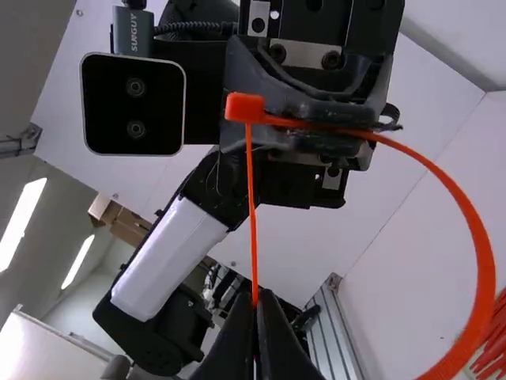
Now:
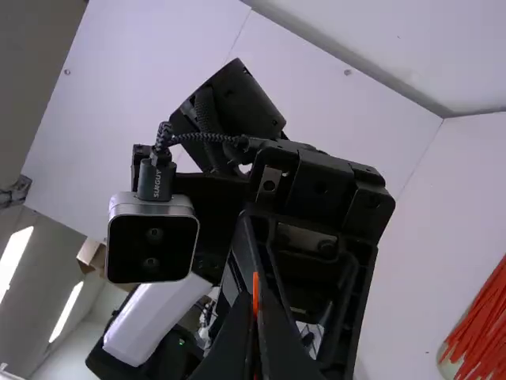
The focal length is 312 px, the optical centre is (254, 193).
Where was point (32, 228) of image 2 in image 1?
[45, 179]
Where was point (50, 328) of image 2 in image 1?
[62, 276]
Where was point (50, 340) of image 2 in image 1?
[62, 287]
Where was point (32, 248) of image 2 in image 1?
[45, 199]
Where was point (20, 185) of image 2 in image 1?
[30, 134]
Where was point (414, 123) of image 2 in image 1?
[452, 96]
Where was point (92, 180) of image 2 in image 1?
hidden
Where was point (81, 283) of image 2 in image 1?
[92, 236]
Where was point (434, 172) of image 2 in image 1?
[468, 150]
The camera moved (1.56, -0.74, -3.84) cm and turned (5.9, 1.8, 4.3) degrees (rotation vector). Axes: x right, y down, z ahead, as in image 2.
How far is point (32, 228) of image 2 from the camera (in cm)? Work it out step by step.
In image 1: (45, 179)
Lens distortion: small
Without the rotation = (45, 179) rotated by (-5.9, -1.8, -4.3) degrees = (31, 228)
Shift in x = 31 − 32 = -1 px, too small to triangulate
Depth ≈ 269.9 cm
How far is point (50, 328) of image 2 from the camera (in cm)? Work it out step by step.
In image 1: (62, 276)
Lens distortion: small
Without the rotation = (62, 276) rotated by (-5.9, -1.8, -4.3) degrees = (49, 329)
Shift in x = 49 − 50 = -1 px, too small to triangulate
Depth ≈ 375.2 cm
